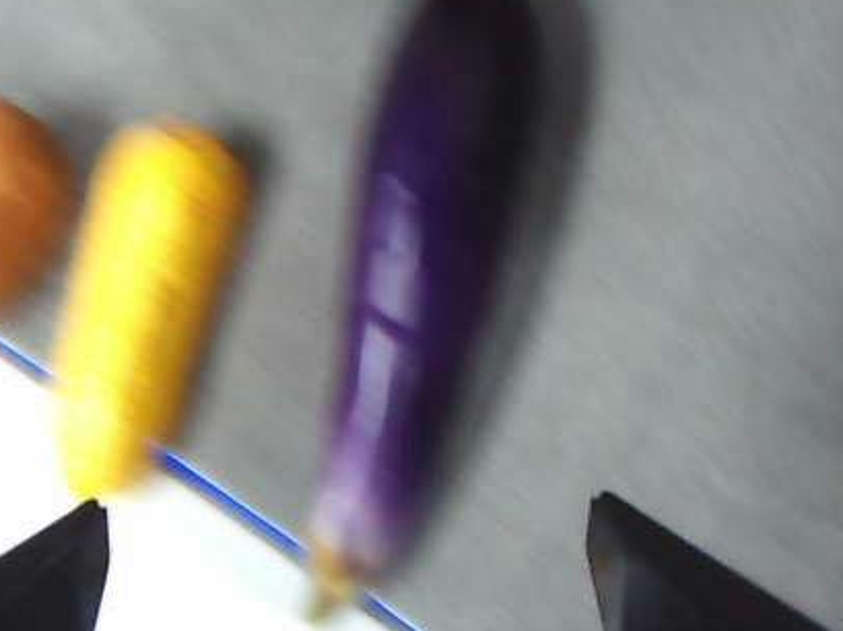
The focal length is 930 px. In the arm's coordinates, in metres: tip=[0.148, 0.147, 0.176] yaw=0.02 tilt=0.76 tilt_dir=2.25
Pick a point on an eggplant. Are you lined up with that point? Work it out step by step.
Eggplant: pixel (448, 141)
Spot straight below the gripper: (631, 513)
Offset right in the picture ≈ -0.033 m
Offset up in the picture ≈ 0.098 m
Picture right, in the arm's axes = (cos(yaw), sin(yaw)) = (cos(0.02), sin(0.02)) = (1.000, 0.020)
Picture up, in the arm's axes = (-sin(yaw), cos(yaw)) = (-0.020, 1.000)
Move = offset right * picture right + offset up * picture up = -0.033 * (1.000, 0.020) + 0.098 * (-0.020, 1.000) = (-0.035, 0.097) m
New position = tip + move = (0.148, 0.147) + (-0.035, 0.097) = (0.113, 0.244) m
Distance to move = sqrt((-0.035)^2 + 0.097^2) = 0.103 m
Lined up (within 0.02 m)? 0.103 >= 0.02, so no
